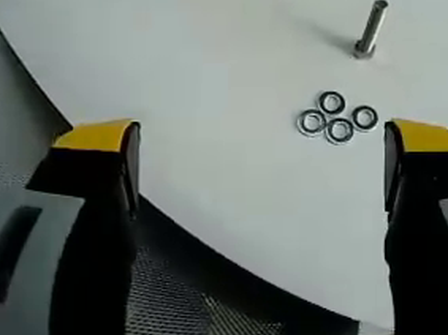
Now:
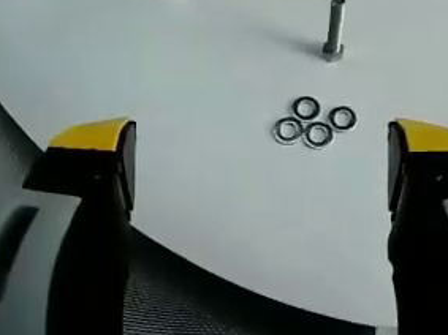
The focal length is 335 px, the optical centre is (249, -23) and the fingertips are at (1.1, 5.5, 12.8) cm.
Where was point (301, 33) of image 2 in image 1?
[333, 28]
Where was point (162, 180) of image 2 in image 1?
[180, 159]
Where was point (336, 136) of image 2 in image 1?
[356, 134]
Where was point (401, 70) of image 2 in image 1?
[426, 78]
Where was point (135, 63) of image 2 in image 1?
[164, 37]
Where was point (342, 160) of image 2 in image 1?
[360, 159]
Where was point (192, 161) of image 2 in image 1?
[212, 143]
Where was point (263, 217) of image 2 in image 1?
[276, 206]
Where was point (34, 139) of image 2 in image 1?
[51, 100]
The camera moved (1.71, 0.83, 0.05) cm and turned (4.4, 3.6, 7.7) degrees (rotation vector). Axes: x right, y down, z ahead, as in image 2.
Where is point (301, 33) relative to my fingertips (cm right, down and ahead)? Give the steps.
Same point in image 1: (333, 28)
Lens distortion: too large to triangulate
Estimated depth ≈ 26.1 cm
Right of the camera = (x - centre x) * depth / focal length = (301 - 249) * 26.1 / 335 = 4.1 cm
Down from the camera = (y - centre y) * depth / focal length = (33 - (-23)) * 26.1 / 335 = 4.4 cm
Offset = (right, down, depth) - fingertips = (4.1, 4.4, 26.1) - (1.1, 5.5, 12.8) = (3.0, -1.1, 13.3) cm
Between the fingers? no
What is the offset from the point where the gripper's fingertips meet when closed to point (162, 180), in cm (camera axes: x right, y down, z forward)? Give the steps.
Same point in image 1: (180, 159)
Lens distortion: too large to triangulate
Estimated depth ≈ 18.5 cm
Right of the camera ≈ -5.8 cm
Down from the camera ≈ 13.5 cm
Offset = (right, down, depth) - fingertips = (-5.8, 13.5, 18.5) - (1.1, 5.5, 12.8) = (-6.9, 8.0, 5.7) cm
Between the fingers? no
